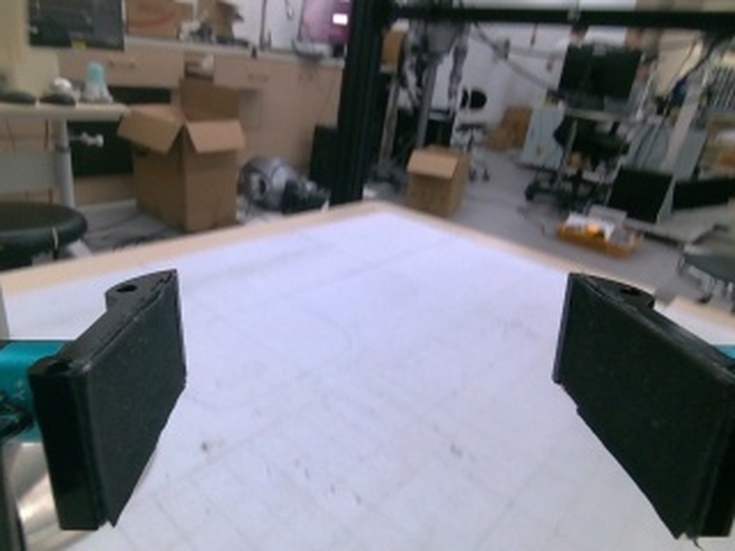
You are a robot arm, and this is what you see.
Query: Estimate the distance from the camera to pixel (134,95). Answer in a sentence.
Result: It's about 244 cm away.
Query: What distance is pixel (662,47) from the camera at? Answer in a sentence.
Result: The depth is 366 cm.
Query: How far does the camera sit from pixel (10,295)? Tell me briefly.
Result: Estimated at 39 cm.
Query: Please identify which of pixel (65,283) and pixel (607,205) is nearest the camera. Tell me briefly.
Result: Going with pixel (65,283).
